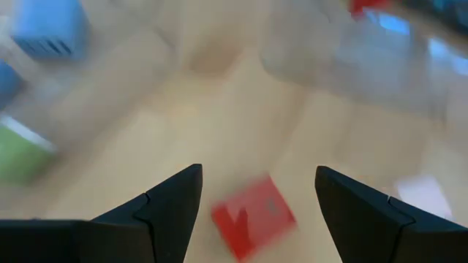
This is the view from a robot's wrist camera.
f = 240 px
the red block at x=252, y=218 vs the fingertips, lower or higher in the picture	lower
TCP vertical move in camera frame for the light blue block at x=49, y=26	up
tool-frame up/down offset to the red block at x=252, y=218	down by 2.7 inches
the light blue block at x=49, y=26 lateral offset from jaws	left by 7.3 inches
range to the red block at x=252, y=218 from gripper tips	3.4 inches
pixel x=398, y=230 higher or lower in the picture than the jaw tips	lower
